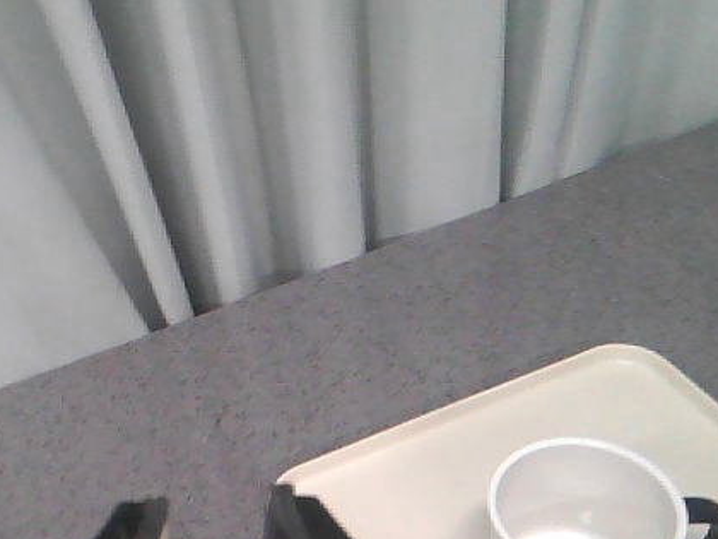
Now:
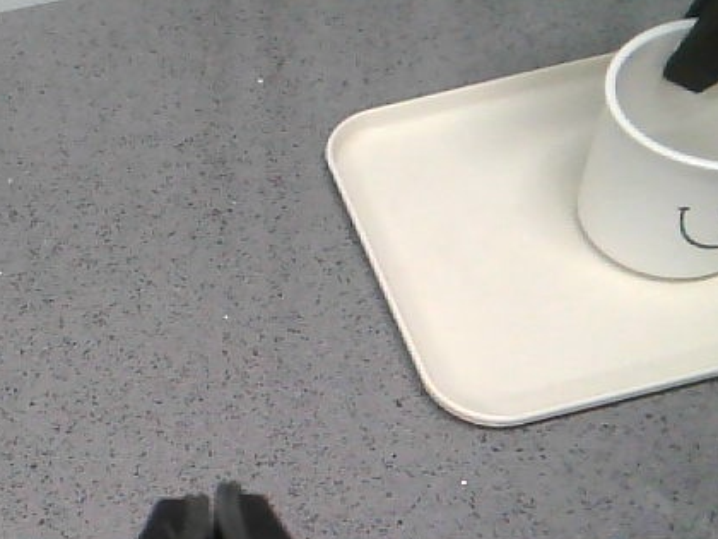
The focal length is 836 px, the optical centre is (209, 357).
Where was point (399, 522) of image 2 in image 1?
out of view
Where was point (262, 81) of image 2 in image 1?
[205, 440]
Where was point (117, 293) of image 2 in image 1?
out of view
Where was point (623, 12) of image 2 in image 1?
[489, 344]
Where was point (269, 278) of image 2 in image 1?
out of view
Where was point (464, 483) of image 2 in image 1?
out of view
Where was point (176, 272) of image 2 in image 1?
out of view
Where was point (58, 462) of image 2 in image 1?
out of view
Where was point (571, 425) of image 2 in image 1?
out of view
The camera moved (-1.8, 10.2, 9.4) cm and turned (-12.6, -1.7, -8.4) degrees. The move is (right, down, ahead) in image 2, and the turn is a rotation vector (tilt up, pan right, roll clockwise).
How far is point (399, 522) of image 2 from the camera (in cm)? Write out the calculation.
In image 1: out of view, so can't triangulate
Depth ≈ 36.8 cm
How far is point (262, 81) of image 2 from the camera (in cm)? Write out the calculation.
In image 1: (205, 440)
Lens distortion: small
Corrected for the turn = (205, 440) rotated by (12.6, 1.7, 8.4) degrees = (231, 256)
Parallax in y = 256 − 81 = 175 px
Pixels from centre = 256 − 357 = -101 px
Depth = (focal length × move down − pixels from centre × move ahead) / parallax = (836 × 10.2 − (-101) × 9.4) / 175 = (8527.2 − (-949.4)) / 175 = 9476.6 / 175 = 54.2 cm
